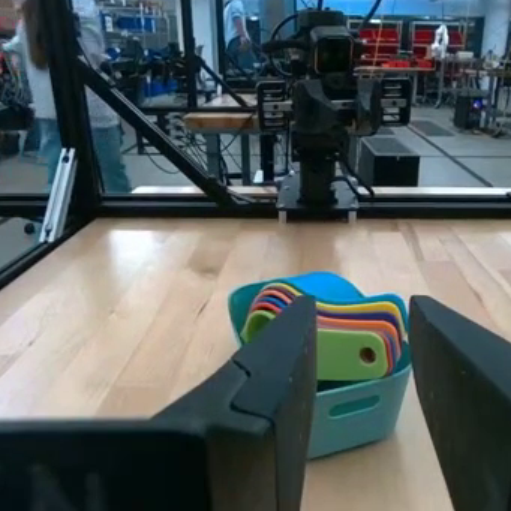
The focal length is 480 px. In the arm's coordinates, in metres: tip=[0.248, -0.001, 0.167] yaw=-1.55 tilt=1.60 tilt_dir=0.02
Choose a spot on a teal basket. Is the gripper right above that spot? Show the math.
Teal basket: at (355, 406)
Going straight down, the gripper lands: below the image
Offset right in the image ≈ 0.010 m
Offset up in the image ≈ 0.147 m
Image right, in the arm's axes = (cos(yaw), sin(yaw)) = (cos(-1.55), sin(-1.55)) = (0.021, -1.000)
Image up, in the arm's axes = (-sin(yaw), cos(yaw)) = (1.000, 0.021)
Move = offset right * image right + offset up * image up = 0.010 * (0.021, -1.000) + 0.147 * (1.000, 0.021) = (0.147, -0.007) m
Goal = tip + move = (0.248, -0.001) + (0.147, -0.007) = (0.395, -0.008) m
Length of the move = sqrt(0.147^2 + (-0.007)^2) = 0.147 m
Lined up (within 0.02 m)? 0.147 >= 0.02, so no
